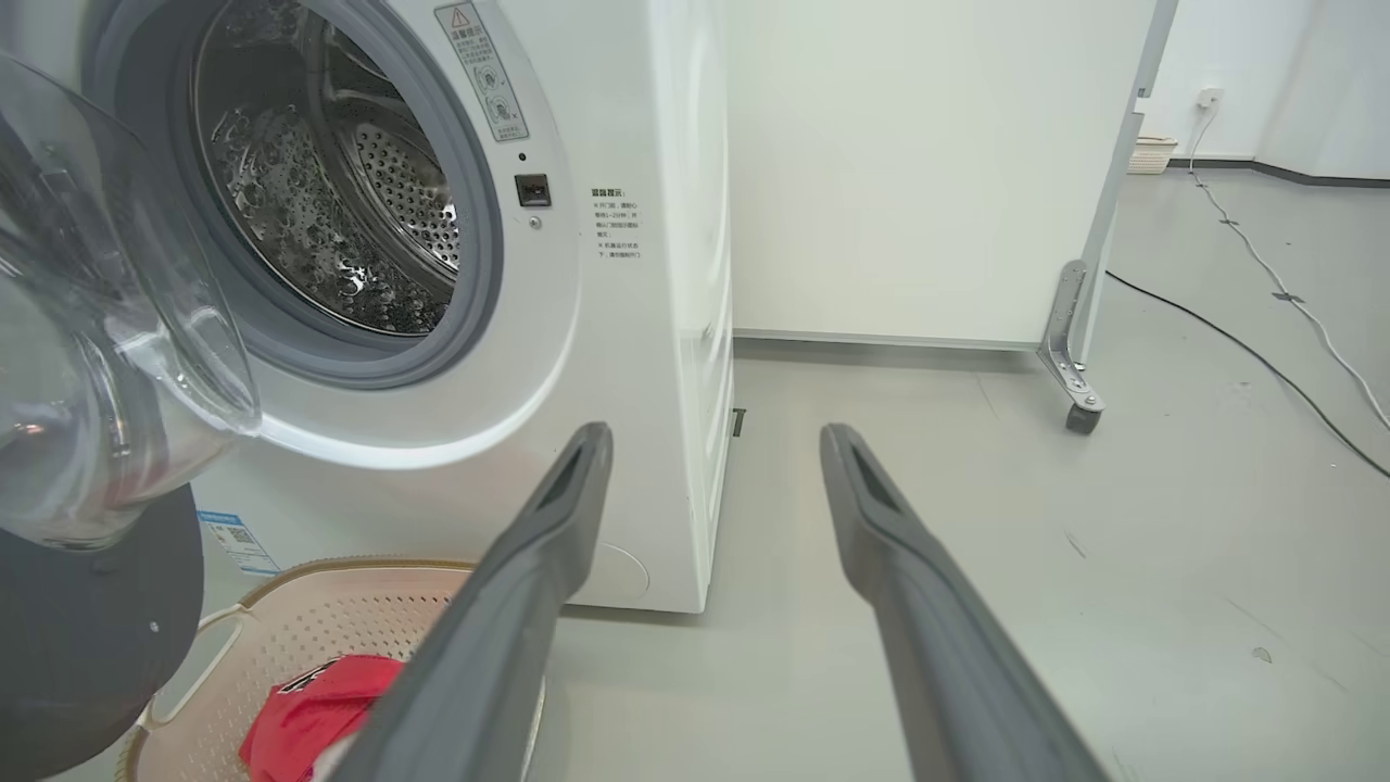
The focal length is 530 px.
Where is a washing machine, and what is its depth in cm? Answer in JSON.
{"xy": [446, 112], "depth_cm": 32.6}
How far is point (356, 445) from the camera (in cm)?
50.0
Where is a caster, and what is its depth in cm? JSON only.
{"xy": [1083, 419], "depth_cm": 82.2}
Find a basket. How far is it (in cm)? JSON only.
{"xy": [340, 606], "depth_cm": 51.0}
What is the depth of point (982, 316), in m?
0.930
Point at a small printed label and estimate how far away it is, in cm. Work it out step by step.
Position in the image: (615, 207)
Opposite edges: (615, 188), (617, 258)
Size in the image = √((617 − 615)² + (258 − 188)²) = 70 px
True size ≈ 4.3 cm
Depth = focal length × true size / size in the image = 530 × 4.3 / 70 = 32.6 cm
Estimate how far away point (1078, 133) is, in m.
0.744
